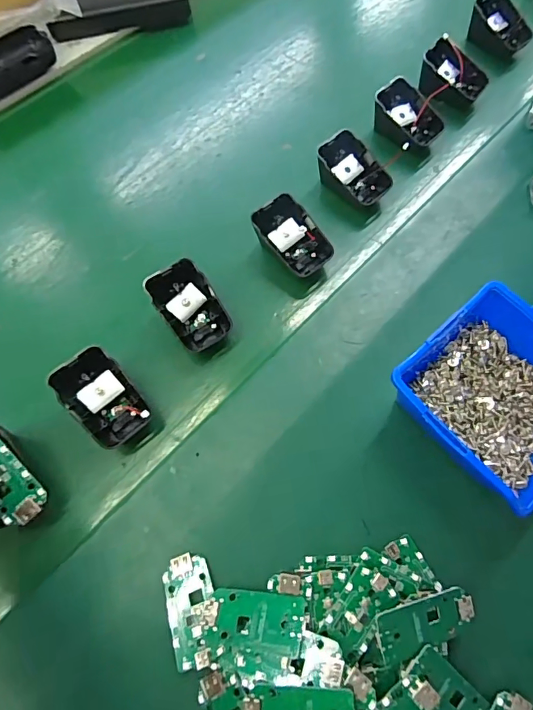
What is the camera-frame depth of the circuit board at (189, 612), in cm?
27.8
